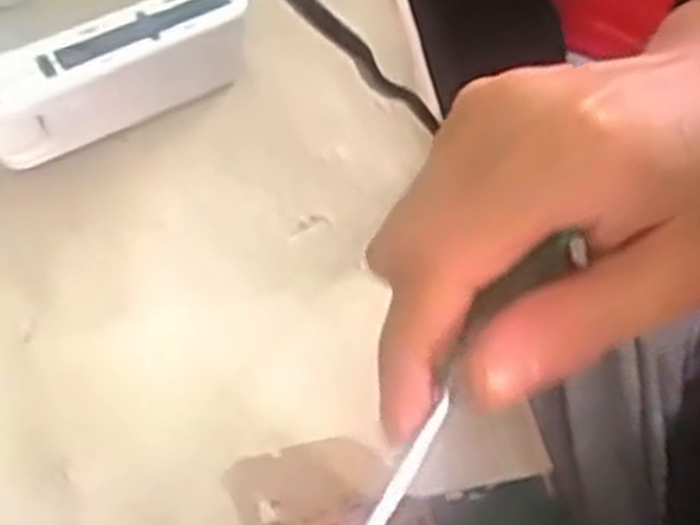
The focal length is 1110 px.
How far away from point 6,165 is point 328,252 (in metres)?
0.12

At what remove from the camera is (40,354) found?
378mm

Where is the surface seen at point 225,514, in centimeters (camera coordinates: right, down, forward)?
(-4.0, 8.0, 35.7)

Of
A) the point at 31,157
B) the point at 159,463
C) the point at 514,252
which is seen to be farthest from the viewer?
the point at 31,157

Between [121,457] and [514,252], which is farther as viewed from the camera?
[121,457]

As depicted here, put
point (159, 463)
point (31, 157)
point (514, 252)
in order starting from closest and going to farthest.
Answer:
point (514, 252), point (159, 463), point (31, 157)

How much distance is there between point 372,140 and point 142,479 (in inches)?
5.93

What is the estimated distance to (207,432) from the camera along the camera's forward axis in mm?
368

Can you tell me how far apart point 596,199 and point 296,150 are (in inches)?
6.90

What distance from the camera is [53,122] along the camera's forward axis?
0.40 m

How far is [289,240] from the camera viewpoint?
40.2 centimetres

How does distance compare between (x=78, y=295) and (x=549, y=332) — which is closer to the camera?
(x=549, y=332)

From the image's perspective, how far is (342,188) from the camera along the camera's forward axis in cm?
41.3

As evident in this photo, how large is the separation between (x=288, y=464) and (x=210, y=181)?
4.43 inches

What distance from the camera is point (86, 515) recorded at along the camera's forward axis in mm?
357

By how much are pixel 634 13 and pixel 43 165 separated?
544mm

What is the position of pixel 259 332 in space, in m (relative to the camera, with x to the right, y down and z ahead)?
(-0.031, 0.024, 0.384)

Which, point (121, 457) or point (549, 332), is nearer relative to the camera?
point (549, 332)

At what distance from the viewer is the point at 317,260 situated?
399 mm

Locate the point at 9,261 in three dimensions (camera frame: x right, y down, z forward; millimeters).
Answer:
(-121, 0, 395)

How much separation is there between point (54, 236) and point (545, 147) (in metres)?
0.20

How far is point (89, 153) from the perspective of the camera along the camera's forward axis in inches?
16.29

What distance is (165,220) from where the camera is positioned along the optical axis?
0.41 meters
